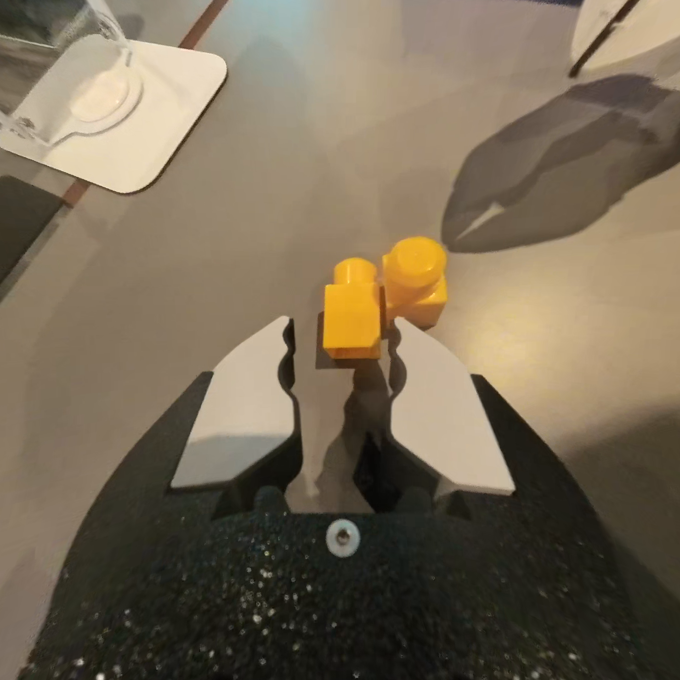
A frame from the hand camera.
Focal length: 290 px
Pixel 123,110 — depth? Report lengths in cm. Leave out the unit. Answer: 27.4
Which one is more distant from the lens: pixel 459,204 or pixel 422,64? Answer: pixel 422,64
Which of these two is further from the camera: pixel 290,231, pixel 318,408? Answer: pixel 290,231
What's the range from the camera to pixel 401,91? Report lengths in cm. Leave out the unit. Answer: 23.6
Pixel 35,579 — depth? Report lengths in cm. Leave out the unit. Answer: 17.8
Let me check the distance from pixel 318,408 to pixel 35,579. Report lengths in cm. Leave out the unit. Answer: 20.6
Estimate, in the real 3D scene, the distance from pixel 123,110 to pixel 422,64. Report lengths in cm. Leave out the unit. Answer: 28.0
